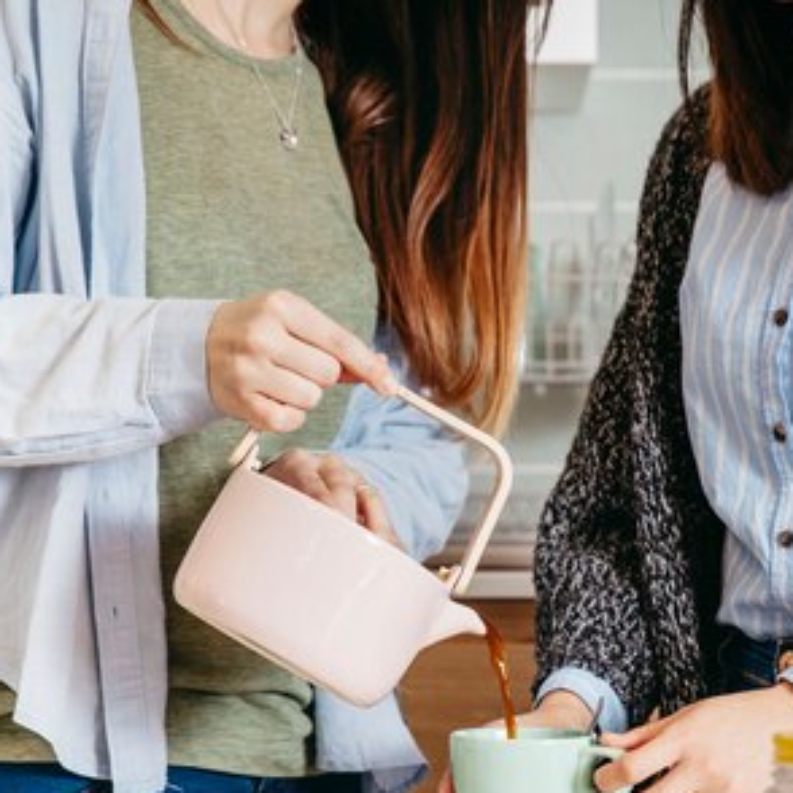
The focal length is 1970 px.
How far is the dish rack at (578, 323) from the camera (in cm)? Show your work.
Edges: (583, 241), (572, 385)
Actual span ≈ 21.3 cm
Span in the image = √((583 - 572)² + (385 - 241)²) = 144 px
Depth = focal length × actual span / span in the image = 1970 × 21.3 / 144 = 291.4 cm
